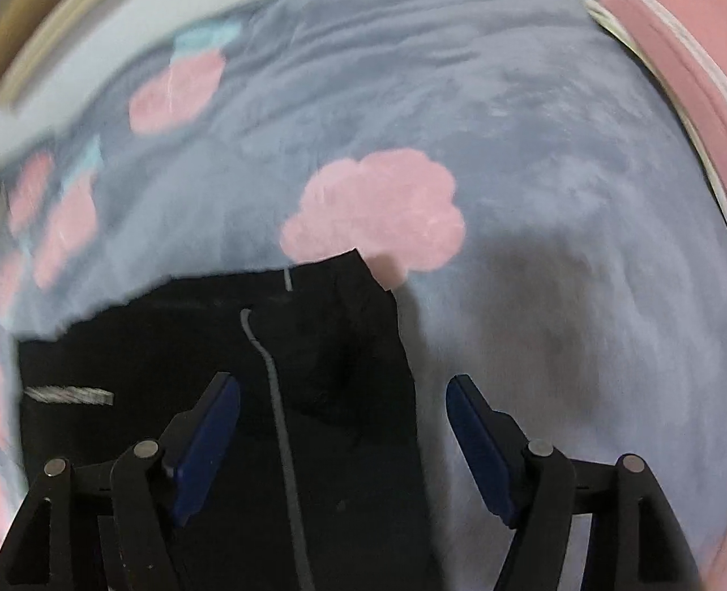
Tell me the distance from the viewpoint to point (x=120, y=496).
(A) 0.01 meters
(B) 0.02 meters
(C) 0.05 meters
(D) 0.03 meters
Answer:
(C)
Tell me the distance from the viewpoint to point (x=597, y=161).
(A) 0.34 meters
(B) 0.50 meters
(C) 0.23 meters
Answer:
(C)
Tell me the distance from the viewpoint to point (x=337, y=421).
(A) 0.38 meters
(B) 0.22 meters
Answer:
(B)
Tell me the distance from the viewpoint to point (x=615, y=243).
(A) 0.21 meters
(B) 0.37 meters
Answer:
(A)
Tell me the distance from the viewpoint to point (x=105, y=195).
(A) 0.42 meters
(B) 0.23 meters
Answer:
(A)
Tell me the distance from the viewpoint to point (x=141, y=286).
(A) 0.34 meters
(B) 0.61 meters
Answer:
(A)
Length of the straight line joining point (x=615, y=243) and point (x=120, y=496)?
(A) 0.30 meters
(B) 0.63 meters
Answer:
(A)
distance point (x=597, y=161) and point (x=141, y=286)
(A) 0.48 meters
(B) 0.26 meters
(C) 0.88 meters
Answer:
(A)
